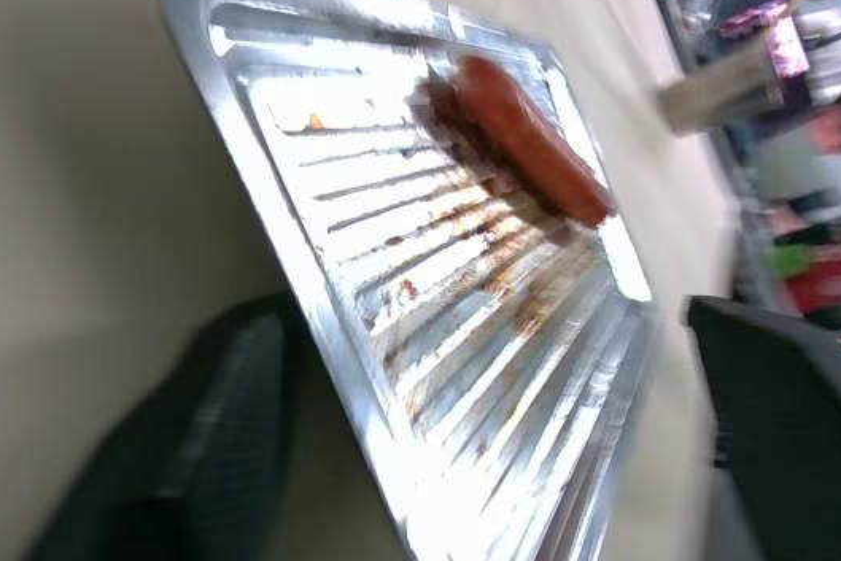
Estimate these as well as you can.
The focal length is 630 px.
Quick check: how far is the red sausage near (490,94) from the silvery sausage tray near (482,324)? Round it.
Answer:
3 inches
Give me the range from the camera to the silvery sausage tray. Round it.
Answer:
6 inches
